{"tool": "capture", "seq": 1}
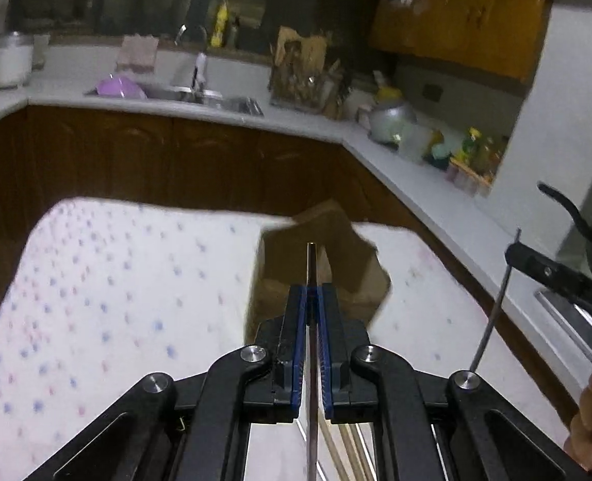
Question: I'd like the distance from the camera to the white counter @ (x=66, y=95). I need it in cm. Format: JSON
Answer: {"estimate_cm": 97.4}

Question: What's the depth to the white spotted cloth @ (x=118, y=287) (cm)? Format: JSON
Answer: {"estimate_cm": 39.2}

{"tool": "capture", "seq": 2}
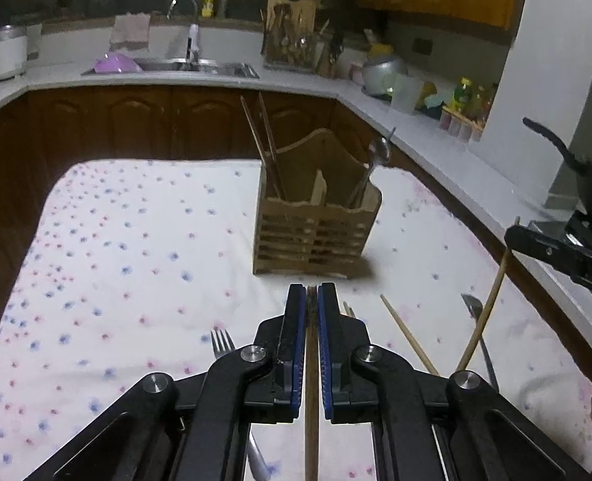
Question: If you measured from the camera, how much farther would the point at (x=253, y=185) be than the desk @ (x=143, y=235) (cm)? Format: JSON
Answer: {"estimate_cm": 15.5}

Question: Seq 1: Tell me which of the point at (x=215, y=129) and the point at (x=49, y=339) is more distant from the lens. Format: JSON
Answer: {"estimate": "point at (x=215, y=129)"}

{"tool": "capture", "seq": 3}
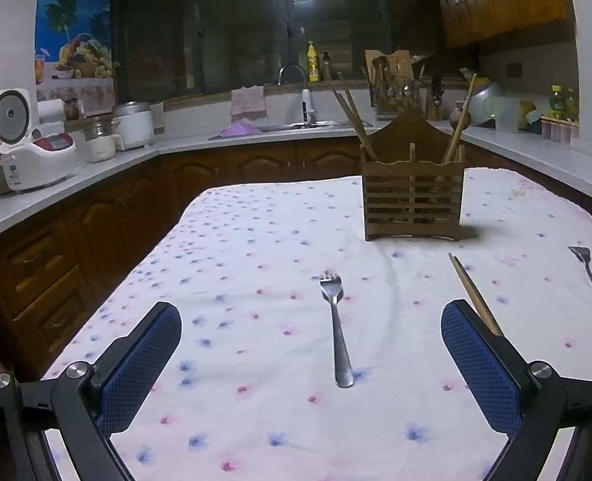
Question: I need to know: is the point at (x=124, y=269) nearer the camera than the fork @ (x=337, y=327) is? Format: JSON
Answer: {"estimate": false}

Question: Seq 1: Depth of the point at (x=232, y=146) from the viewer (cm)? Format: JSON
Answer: {"estimate_cm": 123.4}

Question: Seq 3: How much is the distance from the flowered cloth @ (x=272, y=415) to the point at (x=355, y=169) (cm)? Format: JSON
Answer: {"estimate_cm": 133.0}

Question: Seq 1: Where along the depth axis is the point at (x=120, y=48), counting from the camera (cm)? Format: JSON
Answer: {"estimate_cm": 127.5}

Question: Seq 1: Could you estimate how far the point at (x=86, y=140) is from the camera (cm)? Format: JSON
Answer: {"estimate_cm": 105.6}

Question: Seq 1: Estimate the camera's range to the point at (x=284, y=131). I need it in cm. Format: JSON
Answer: {"estimate_cm": 124.9}

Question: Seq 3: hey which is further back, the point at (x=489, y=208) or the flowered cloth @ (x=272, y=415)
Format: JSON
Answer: {"estimate": "point at (x=489, y=208)"}

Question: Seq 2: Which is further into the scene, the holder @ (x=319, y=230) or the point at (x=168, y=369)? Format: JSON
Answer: {"estimate": "holder @ (x=319, y=230)"}

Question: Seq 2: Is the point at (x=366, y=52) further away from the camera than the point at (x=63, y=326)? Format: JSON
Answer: {"estimate": true}

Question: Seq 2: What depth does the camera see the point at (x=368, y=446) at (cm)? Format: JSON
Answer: {"estimate_cm": 25.7}

